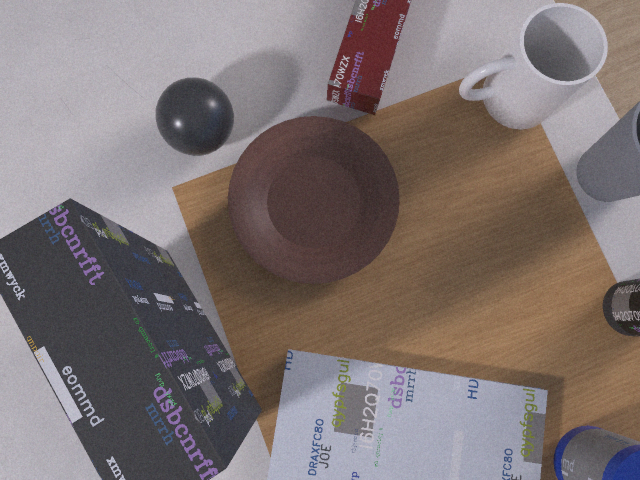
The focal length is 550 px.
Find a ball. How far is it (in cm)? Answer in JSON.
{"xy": [194, 116], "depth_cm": 44.6}
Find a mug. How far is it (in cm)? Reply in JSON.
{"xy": [553, 52], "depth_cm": 49.0}
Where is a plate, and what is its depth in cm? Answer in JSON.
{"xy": [313, 199], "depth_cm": 49.7}
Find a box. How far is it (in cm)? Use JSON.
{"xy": [125, 347], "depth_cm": 28.0}
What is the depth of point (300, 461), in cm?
45.0
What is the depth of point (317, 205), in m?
0.496
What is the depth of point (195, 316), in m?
0.433
